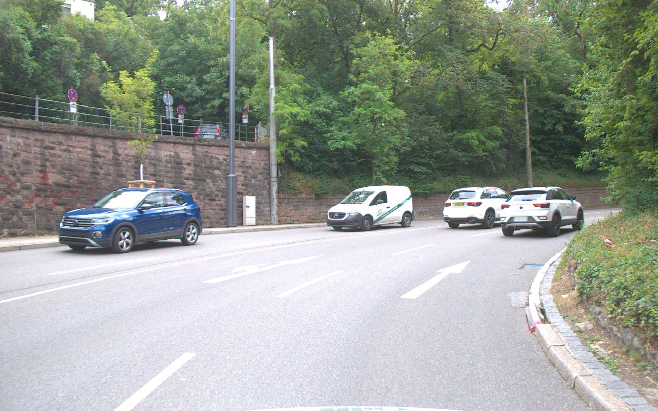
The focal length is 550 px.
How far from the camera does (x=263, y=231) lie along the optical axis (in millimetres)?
22865

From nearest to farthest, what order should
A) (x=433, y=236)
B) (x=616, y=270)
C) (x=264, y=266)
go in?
(x=616, y=270) → (x=264, y=266) → (x=433, y=236)

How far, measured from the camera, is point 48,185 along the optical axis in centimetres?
1929

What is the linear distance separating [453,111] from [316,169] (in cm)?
1217

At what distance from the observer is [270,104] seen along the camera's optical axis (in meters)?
28.9

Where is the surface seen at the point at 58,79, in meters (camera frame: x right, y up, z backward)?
(-14.36, 6.07, -28.83)

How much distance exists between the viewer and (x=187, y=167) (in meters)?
25.0

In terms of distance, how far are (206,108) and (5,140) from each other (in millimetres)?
23148

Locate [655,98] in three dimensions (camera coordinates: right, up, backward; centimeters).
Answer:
(443, 136, -762)

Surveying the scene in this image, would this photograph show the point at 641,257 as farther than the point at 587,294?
No

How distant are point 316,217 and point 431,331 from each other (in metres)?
24.3

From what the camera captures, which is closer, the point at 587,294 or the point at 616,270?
the point at 616,270

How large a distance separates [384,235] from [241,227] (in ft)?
26.1

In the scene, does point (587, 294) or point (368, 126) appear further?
point (368, 126)

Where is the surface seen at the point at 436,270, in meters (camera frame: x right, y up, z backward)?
(2.10, -1.35, -11.43)

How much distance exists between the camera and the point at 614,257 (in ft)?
23.6

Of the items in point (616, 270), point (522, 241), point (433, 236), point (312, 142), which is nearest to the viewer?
point (616, 270)

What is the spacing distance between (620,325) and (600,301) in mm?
918

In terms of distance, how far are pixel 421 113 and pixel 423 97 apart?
21.1ft

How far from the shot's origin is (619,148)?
11.8 meters

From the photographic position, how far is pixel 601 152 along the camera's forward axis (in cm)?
1275

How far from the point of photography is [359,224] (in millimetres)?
22492

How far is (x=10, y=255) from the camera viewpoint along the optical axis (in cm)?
1304
